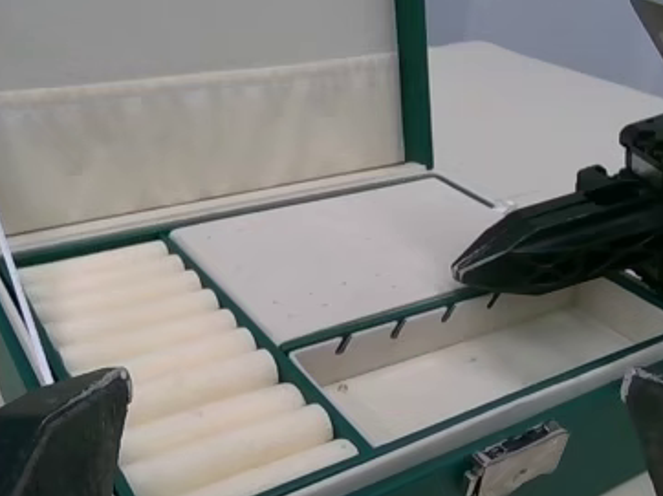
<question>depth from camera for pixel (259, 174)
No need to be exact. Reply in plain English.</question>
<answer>Roughly 14 inches from the viewpoint.</answer>
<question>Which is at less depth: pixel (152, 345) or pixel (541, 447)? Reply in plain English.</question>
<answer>Pixel (541, 447) is closer.</answer>
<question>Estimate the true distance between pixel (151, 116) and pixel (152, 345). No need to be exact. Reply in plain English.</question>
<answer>Roughly 5 inches in a straight line.</answer>
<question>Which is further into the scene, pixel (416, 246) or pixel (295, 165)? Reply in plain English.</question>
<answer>Pixel (295, 165) sits farther back.</answer>
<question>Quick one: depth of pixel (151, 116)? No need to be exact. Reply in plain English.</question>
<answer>It's roughly 12 inches from the lens.</answer>
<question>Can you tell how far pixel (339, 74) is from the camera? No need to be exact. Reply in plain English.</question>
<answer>Its depth is about 14 inches.</answer>
